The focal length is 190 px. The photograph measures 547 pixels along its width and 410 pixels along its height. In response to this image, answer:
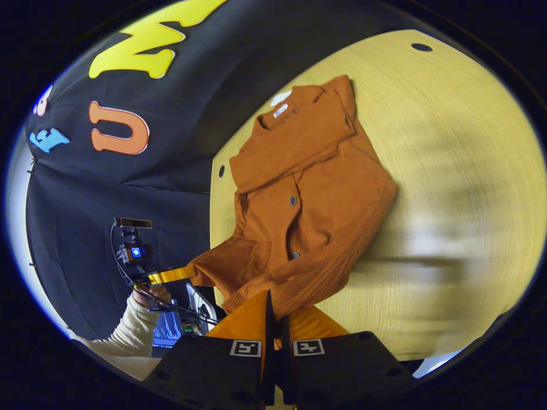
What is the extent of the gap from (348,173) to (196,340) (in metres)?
0.267

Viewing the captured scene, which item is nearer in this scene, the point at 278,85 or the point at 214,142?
the point at 278,85

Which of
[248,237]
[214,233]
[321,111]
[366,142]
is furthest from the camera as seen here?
[214,233]

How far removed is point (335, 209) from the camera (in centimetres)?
24.7

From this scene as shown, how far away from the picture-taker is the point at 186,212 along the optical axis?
0.976 metres

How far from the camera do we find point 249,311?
0.099m

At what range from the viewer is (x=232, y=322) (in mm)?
84

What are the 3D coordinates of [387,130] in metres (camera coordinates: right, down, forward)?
(0.164, -0.124, 0.207)

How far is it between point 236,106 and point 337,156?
0.424 metres

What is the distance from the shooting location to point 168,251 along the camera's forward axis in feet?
3.505

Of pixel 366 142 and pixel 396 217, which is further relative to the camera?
pixel 366 142

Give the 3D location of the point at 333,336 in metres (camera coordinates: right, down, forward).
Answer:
(0.030, 0.075, 0.067)

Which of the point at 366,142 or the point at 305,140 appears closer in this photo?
the point at 366,142

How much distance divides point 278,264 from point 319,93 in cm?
39.4

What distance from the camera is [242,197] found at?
458 mm

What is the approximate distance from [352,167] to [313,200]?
0.084 metres

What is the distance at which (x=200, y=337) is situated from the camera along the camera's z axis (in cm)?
5.9

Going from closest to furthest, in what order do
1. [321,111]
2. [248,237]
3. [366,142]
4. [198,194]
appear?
[366,142], [321,111], [248,237], [198,194]

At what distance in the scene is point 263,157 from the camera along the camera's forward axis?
1.300 feet

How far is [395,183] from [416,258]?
10.9cm

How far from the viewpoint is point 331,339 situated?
58 millimetres

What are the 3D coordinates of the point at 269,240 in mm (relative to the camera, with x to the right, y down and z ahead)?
(-8, 78, 355)

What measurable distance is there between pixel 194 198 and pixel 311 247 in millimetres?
895
